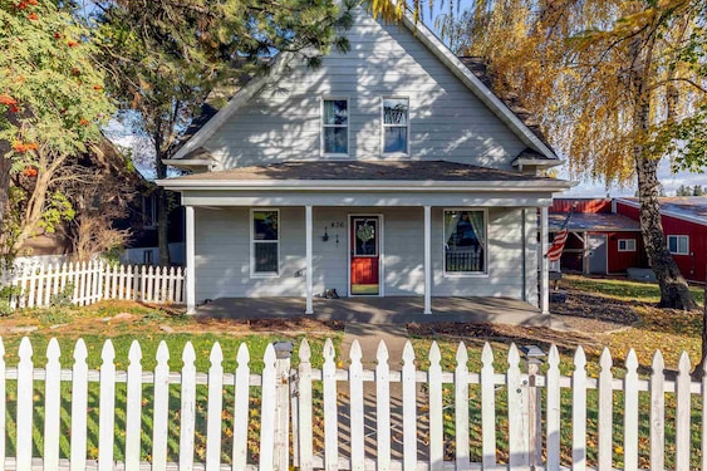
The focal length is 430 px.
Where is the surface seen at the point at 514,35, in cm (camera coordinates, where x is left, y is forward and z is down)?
(-536, 1399, -666)

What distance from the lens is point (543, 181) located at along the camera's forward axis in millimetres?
8656

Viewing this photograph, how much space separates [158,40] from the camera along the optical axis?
827 cm

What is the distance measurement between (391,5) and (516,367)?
430 cm

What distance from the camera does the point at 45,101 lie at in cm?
463

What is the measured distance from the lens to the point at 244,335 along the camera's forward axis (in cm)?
771

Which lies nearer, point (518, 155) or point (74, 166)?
point (518, 155)

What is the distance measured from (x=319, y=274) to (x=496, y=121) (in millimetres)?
5889

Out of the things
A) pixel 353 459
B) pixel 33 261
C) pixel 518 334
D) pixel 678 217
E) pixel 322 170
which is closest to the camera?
pixel 353 459

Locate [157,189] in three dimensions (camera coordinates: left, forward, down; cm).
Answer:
(744, 1642, -178)

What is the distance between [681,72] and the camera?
34.7 ft

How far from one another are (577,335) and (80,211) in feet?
45.1

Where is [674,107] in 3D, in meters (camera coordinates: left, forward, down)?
(-8.42, 10.97, -3.36)

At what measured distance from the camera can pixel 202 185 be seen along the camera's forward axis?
28.7 ft

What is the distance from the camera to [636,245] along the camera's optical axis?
22.6 meters

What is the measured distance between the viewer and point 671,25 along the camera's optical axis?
9756 millimetres

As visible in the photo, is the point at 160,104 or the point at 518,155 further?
the point at 518,155

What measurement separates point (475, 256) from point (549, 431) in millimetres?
7996

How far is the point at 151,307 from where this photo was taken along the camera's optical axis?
1025 centimetres

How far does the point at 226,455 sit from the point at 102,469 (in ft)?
2.98

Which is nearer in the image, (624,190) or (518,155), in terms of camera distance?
(518,155)

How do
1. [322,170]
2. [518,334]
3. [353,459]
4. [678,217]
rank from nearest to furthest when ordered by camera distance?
[353,459], [518,334], [322,170], [678,217]

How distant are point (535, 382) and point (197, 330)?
6690 mm
